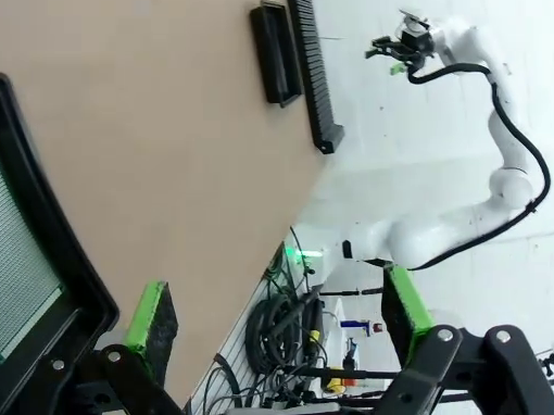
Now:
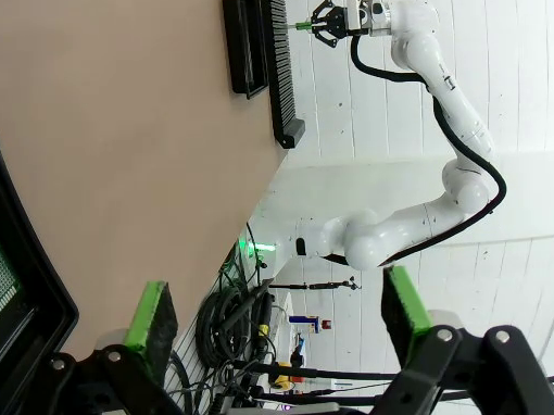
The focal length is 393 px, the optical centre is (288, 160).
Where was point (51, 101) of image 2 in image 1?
[88, 120]
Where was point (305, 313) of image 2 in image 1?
[357, 317]
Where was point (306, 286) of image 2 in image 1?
[359, 292]
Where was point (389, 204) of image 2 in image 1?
[437, 204]
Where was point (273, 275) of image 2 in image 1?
[321, 281]
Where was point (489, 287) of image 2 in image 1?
[541, 282]
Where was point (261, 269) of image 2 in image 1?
[309, 276]
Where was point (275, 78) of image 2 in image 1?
[309, 86]
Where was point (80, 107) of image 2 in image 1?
[116, 124]
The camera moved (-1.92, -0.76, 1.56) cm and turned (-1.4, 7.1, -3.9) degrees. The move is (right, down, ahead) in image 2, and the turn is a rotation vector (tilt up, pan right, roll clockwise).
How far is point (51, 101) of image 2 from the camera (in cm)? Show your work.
In image 1: (88, 120)
Lens distortion: too large to triangulate
Estimated depth ≈ 25.0 cm
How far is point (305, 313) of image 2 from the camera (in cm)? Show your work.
In image 1: (357, 317)
Lens distortion: too large to triangulate
Estimated depth ≈ 253.3 cm
